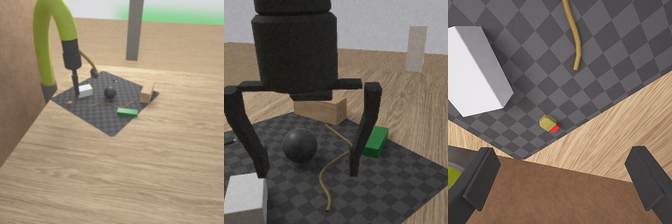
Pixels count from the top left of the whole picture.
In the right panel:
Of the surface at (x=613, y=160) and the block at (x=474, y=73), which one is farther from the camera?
surface at (x=613, y=160)
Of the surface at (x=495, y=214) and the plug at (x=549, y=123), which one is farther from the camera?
surface at (x=495, y=214)
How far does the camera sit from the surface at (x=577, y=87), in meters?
0.170
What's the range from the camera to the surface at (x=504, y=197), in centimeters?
36.5
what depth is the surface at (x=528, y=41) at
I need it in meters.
0.139
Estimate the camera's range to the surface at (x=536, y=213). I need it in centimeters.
36.1
